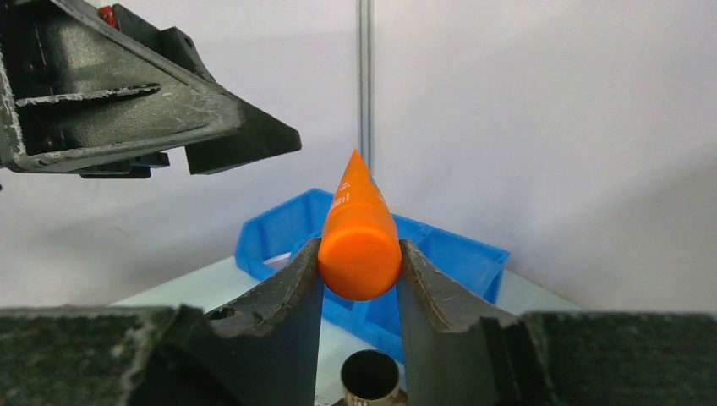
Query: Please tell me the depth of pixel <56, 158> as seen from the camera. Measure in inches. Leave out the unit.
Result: 5.2
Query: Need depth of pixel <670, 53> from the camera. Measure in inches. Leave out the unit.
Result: 19.1
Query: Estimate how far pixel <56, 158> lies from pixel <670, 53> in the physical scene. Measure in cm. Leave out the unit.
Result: 66.1
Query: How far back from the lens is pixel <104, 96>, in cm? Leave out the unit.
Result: 13.6
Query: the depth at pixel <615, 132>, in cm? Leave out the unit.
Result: 55.6
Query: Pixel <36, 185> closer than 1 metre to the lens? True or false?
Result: True.
